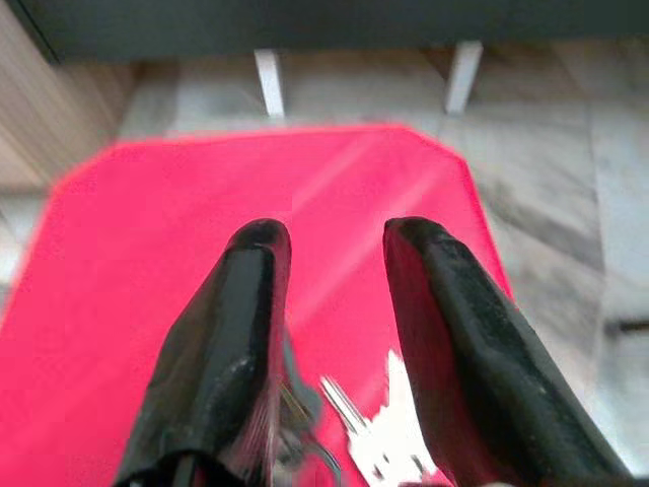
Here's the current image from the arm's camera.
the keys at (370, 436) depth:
16.0 cm
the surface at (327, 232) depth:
21.8 cm
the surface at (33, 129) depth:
69.4 cm
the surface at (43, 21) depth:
66.7 cm
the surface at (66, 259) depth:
22.2 cm
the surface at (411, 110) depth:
93.3 cm
